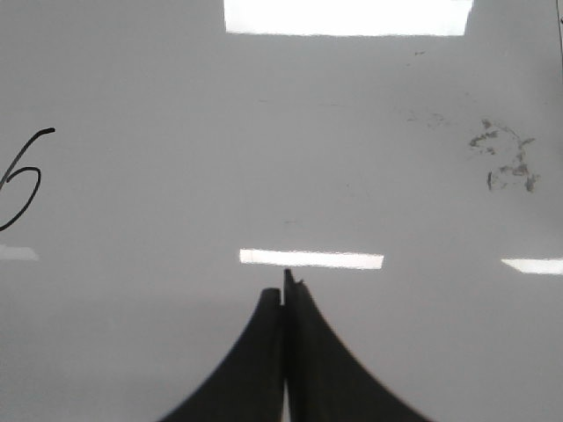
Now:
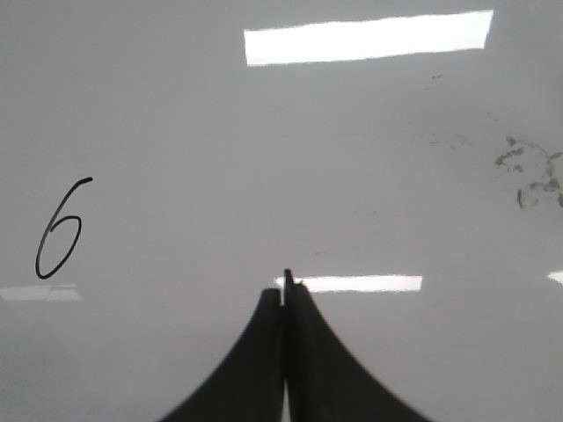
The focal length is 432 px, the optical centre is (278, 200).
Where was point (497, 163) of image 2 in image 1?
[471, 144]
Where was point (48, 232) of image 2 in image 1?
[4, 182]
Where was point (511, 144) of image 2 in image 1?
[486, 127]
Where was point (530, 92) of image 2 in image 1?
[508, 77]
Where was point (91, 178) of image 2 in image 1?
[54, 129]
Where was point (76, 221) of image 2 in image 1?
[35, 172]
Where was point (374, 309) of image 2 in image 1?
[339, 281]
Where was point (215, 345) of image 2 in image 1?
[176, 309]
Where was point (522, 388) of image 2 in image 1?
[475, 364]
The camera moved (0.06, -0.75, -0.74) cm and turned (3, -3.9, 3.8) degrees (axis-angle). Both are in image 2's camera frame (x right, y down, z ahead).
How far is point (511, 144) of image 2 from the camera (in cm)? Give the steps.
Match in image 1: (486, 127)
Lens distortion: small
Corrected for the turn = (486, 127) rotated by (-3, 3.9, -3.8) degrees = (517, 133)
Disparity in y = 133 - 144 = -11 px
Pixels from centre = 133 - 200 = -67 px
Depth = (focal length * move down - pixels from centre * move ahead) / disparity = (432 * (-0.75) - (-67) * (-0.74)) / (-11) = (-324 - 49.58) / (-11) = -373.58 / (-11) = 34.0 cm
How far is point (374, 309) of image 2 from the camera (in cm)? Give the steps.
Match in image 1: (339, 281)
Lens distortion: small
Corrected for the turn = (339, 281) rotated by (-3, 3.9, -3.8) degrees = (376, 301)
Disparity in y = 301 - 309 = -8 px, too small to triangulate
Depth ~ 32.3 cm
